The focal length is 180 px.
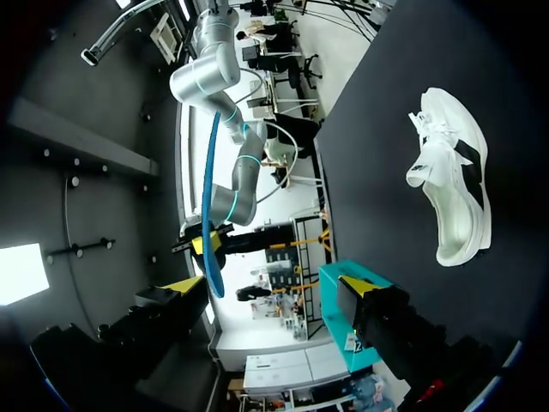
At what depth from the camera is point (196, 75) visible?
0.32m

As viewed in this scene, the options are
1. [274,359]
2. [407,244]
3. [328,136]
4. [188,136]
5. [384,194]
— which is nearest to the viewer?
[407,244]

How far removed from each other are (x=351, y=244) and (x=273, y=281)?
231.4cm

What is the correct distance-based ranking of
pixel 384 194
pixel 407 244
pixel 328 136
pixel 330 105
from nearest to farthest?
1. pixel 407 244
2. pixel 384 194
3. pixel 328 136
4. pixel 330 105

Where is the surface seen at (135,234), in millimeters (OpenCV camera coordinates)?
(-2265, 396, 2339)

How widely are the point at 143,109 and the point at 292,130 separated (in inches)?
120.30

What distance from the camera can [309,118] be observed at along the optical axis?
10.390 ft

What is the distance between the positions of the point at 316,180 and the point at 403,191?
8.869ft

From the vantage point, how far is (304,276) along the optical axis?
3122mm

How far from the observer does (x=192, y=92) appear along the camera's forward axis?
0.36 m

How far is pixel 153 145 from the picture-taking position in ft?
9.40

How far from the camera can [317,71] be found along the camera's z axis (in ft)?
7.49

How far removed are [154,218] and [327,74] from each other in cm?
377.8

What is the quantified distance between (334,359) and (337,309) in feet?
8.31

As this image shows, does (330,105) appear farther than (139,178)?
No

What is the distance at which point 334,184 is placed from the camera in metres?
0.86

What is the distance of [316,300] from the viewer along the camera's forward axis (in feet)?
10.42

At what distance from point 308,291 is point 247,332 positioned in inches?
63.33

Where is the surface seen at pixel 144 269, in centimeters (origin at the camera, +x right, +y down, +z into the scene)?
(-218.7, 99.6, 241.3)

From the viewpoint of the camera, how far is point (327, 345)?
8.401ft

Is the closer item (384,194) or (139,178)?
(384,194)

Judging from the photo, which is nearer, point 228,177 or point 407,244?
point 407,244

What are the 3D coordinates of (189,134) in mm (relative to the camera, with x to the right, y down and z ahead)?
(-1694, -1549, 3169)
